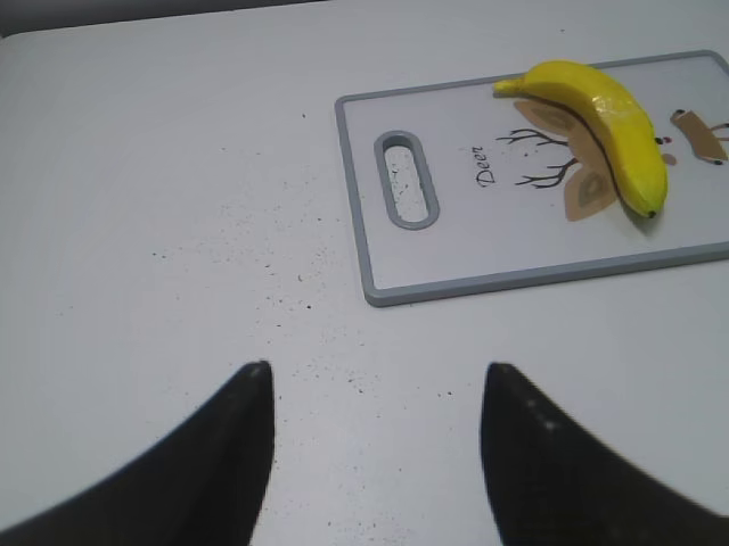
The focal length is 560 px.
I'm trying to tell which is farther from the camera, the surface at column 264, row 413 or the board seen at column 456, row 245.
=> The board seen at column 456, row 245.
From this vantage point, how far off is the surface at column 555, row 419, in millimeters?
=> 94 mm.
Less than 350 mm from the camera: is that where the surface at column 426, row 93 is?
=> No.
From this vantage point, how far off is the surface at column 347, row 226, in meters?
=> 0.429 m.
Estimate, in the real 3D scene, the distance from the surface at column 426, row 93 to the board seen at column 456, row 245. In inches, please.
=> 7.0 in.
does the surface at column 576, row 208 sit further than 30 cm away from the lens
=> Yes.
